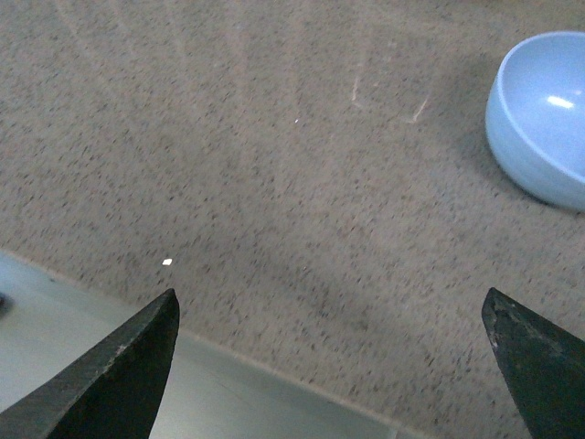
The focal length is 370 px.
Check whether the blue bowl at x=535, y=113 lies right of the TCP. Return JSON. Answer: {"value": true}
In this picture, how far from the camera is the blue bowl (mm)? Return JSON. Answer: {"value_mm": 286}
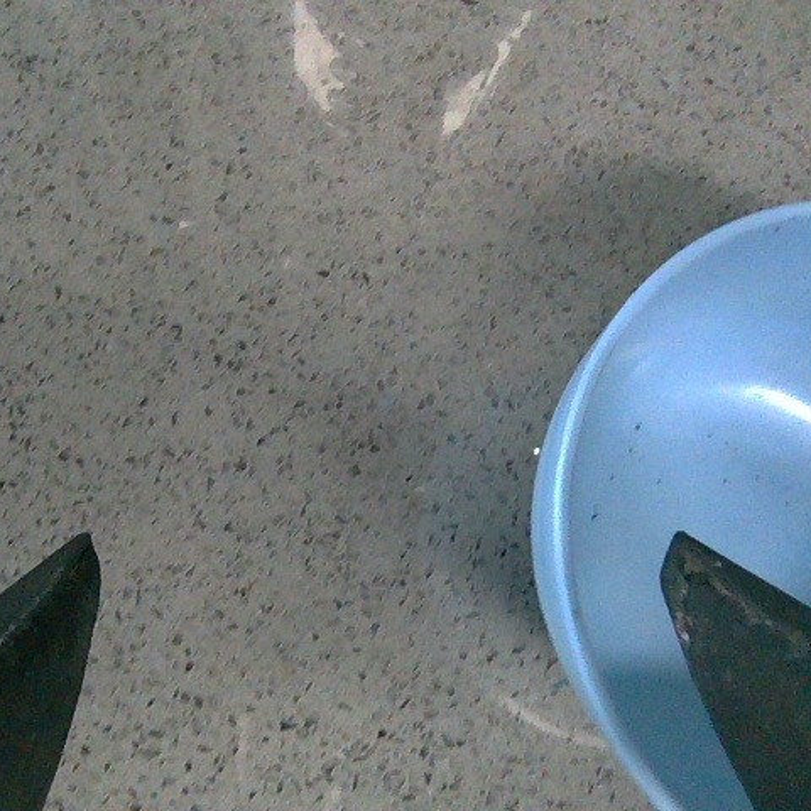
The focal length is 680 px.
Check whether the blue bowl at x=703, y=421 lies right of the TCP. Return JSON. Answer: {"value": true}
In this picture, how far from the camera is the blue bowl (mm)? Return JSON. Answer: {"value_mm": 180}
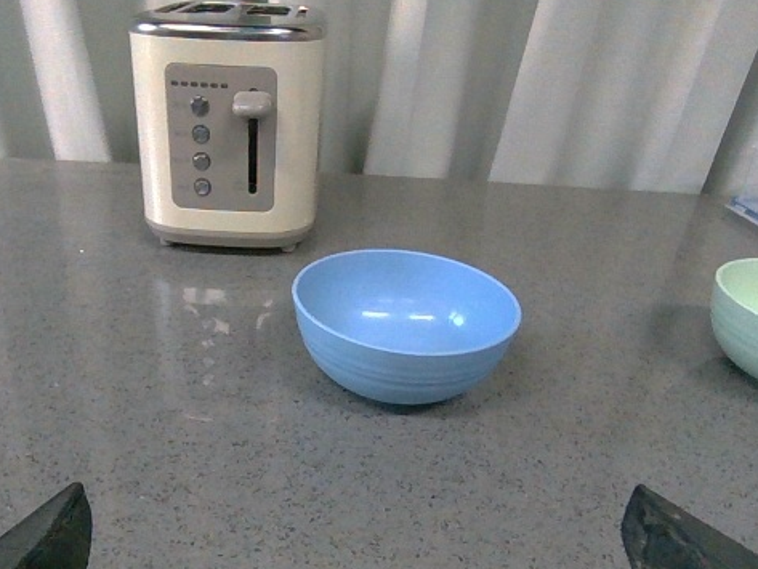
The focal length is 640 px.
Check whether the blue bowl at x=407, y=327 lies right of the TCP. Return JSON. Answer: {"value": true}
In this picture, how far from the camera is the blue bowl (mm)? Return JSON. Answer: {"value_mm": 444}
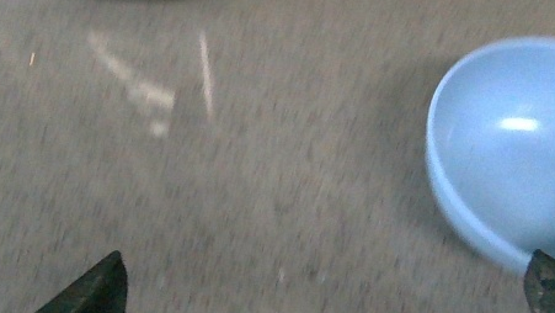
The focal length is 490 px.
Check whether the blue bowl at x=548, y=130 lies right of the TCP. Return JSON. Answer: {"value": true}
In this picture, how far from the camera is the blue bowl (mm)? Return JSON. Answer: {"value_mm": 289}
